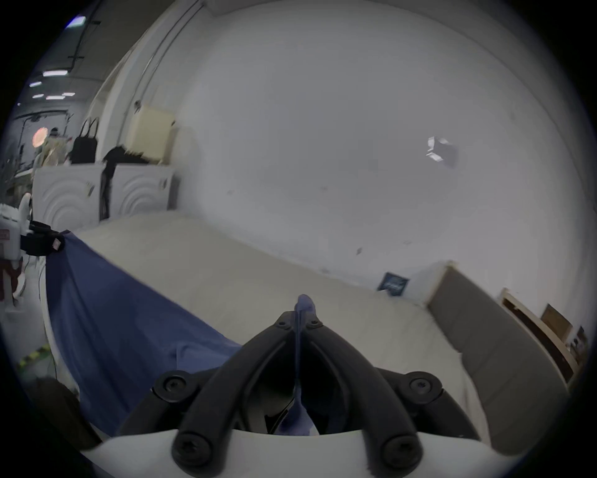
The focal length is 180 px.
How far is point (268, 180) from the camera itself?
3.696 feet

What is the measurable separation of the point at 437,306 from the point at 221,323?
1087 millimetres

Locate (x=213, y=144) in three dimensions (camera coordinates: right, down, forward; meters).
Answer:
(-0.704, -0.781, 1.207)

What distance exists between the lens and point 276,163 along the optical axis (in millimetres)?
1090

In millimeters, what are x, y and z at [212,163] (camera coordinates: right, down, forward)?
(-702, -614, 1238)

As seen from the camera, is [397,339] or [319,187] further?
[319,187]

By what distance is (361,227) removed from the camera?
3.317 feet

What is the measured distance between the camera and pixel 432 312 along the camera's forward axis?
2.562 feet

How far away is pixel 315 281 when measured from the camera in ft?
3.036

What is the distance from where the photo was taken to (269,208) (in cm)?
115.8

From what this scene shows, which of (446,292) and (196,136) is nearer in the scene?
(446,292)

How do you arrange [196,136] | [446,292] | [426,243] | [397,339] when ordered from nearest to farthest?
1. [397,339]
2. [446,292]
3. [426,243]
4. [196,136]

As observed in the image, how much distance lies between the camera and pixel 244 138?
112.2 cm

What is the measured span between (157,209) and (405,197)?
184.6 cm

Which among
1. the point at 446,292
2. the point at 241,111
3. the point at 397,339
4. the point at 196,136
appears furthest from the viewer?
the point at 196,136

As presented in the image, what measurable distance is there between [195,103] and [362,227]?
191.2 centimetres

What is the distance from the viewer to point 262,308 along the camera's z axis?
1.954ft

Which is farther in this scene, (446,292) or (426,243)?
(426,243)

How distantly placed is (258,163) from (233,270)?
75.5 cm

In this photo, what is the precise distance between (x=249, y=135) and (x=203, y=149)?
474 mm

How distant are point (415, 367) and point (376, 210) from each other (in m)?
0.832

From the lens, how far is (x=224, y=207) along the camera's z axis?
1.266 m

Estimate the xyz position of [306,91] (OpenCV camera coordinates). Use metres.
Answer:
(0.051, -1.016, 0.934)
